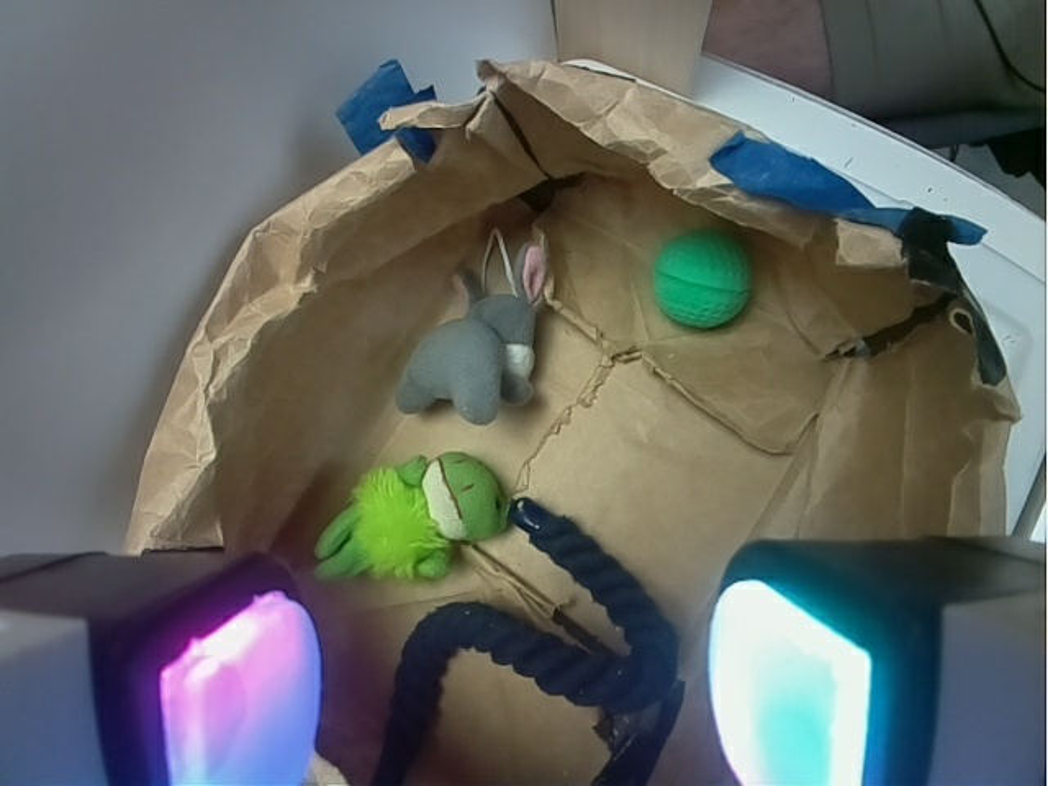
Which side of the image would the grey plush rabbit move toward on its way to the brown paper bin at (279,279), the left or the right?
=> left
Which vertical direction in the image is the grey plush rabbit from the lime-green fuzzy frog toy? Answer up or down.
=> up
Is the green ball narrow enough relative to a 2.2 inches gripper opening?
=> yes
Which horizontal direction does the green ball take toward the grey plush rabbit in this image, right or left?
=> left
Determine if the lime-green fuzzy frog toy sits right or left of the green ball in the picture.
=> left
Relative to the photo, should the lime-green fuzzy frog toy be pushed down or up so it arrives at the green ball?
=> up
